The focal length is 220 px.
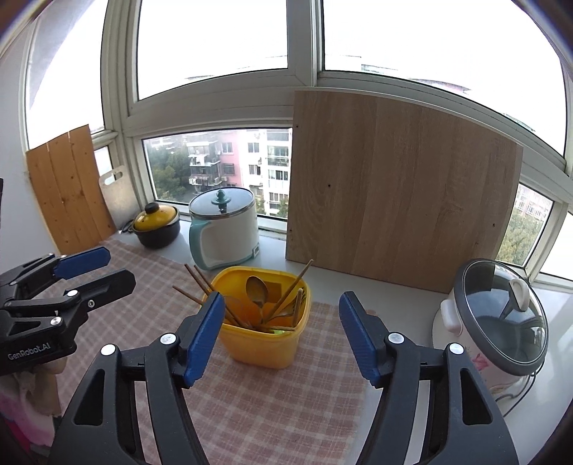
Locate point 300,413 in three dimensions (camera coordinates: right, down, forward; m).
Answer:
(0.027, 0.269, 0.258)

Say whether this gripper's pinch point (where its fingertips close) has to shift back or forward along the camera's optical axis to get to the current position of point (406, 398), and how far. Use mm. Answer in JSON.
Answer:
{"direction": "back", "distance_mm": 84}

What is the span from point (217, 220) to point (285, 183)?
254 mm

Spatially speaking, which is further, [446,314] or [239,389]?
[239,389]

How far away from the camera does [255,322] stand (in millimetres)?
339

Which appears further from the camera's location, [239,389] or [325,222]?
[325,222]

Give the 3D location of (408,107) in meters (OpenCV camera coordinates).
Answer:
(0.245, -0.254, 0.321)

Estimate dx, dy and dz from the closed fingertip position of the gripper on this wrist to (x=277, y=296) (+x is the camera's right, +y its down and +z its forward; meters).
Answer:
(-0.009, 0.061, 0.227)

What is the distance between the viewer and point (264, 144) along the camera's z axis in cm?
58.0

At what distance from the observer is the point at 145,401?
0.24 meters

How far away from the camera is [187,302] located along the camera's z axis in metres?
0.45

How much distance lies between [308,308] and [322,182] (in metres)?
0.28

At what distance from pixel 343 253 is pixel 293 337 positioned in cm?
30.3

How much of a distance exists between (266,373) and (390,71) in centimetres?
68.0

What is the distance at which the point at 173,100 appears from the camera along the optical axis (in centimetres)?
50.6

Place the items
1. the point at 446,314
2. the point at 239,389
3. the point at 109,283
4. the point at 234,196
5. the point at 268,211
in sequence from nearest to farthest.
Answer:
the point at 109,283, the point at 446,314, the point at 239,389, the point at 234,196, the point at 268,211

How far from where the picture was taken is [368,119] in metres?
0.36

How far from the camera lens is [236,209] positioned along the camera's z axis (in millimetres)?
482

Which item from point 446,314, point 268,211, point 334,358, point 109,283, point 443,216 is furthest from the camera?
point 268,211

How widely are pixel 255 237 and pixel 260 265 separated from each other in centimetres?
7.3

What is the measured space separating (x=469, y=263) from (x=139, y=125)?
1.02m

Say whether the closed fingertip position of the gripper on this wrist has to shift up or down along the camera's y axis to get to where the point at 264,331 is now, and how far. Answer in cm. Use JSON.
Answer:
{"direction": "down", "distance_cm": 10.6}

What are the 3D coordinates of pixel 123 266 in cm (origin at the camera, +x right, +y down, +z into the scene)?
(-47.7, 8.6, 53.1)

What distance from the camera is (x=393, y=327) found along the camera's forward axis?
1.261 feet

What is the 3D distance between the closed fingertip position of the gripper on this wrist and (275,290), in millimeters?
225

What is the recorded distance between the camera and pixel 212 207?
1.644 ft

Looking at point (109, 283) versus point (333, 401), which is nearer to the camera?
point (109, 283)
